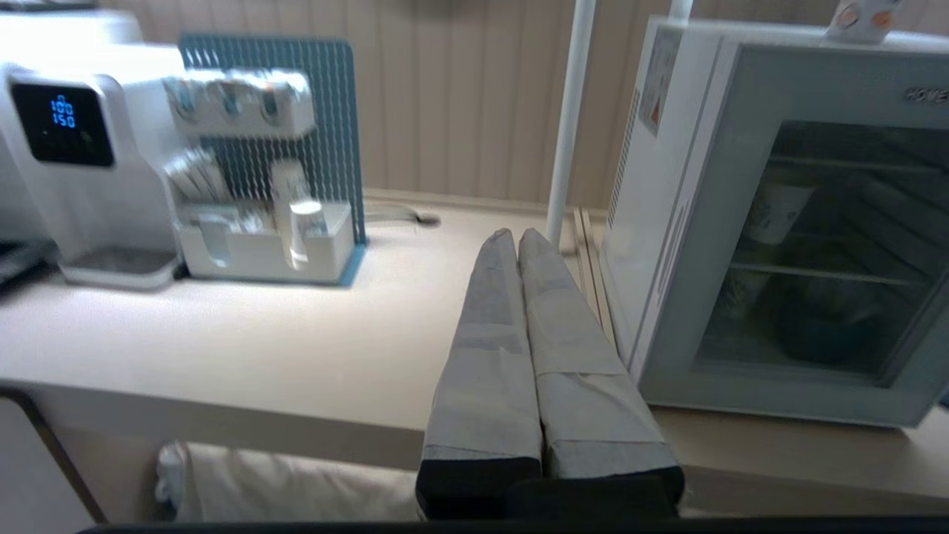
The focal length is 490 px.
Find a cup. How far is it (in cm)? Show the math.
Pixel: (786, 188)
Opposite edges: (763, 243), (793, 171)
Size in the image = √((793 - 763)² + (243 - 171)²) = 78 px
Real size ≈ 10.0 cm
Depth = focal length × real size / size in the image = 490 × 10.0 / 78 = 62.8 cm
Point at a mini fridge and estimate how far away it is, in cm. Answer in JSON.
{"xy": [775, 249], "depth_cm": 69.1}
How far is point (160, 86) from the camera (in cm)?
79.4
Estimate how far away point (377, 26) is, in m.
1.03
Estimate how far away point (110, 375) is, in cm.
69.2
